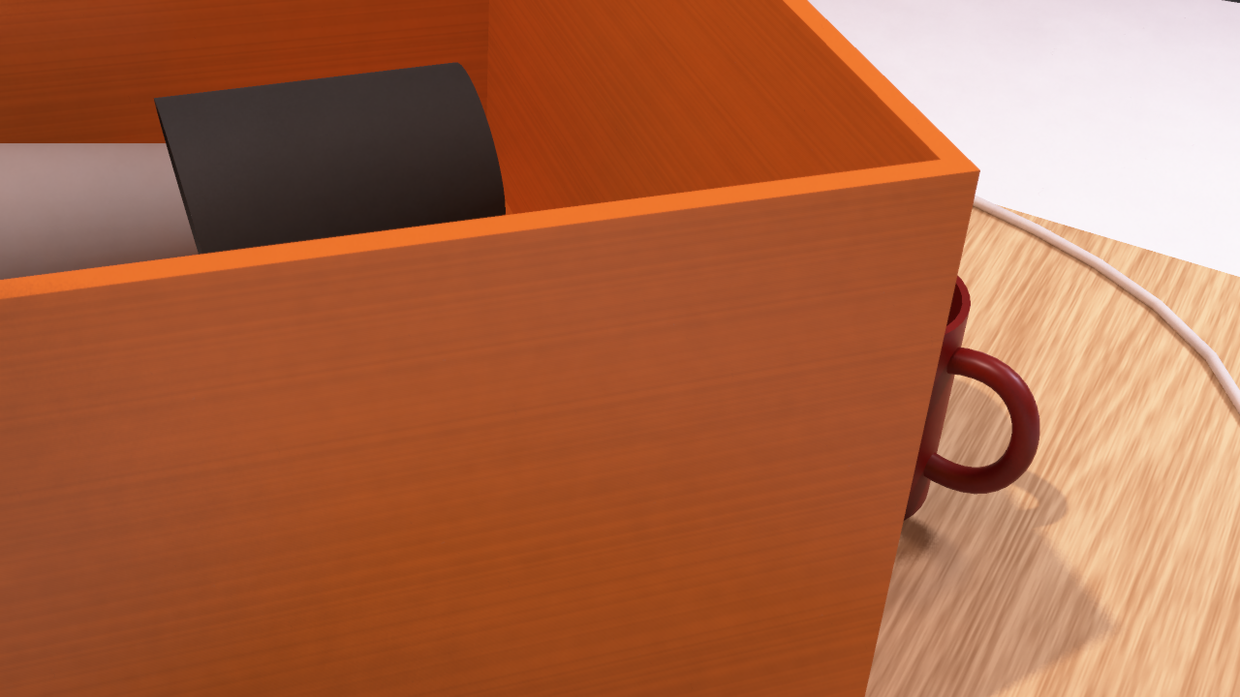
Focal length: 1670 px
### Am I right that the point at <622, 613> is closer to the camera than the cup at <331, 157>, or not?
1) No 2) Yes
2

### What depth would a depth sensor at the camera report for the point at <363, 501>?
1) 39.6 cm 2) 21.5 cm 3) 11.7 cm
1

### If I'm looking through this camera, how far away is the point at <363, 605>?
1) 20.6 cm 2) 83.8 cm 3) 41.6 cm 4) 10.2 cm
3

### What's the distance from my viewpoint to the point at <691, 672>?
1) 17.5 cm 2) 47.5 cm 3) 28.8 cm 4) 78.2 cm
2

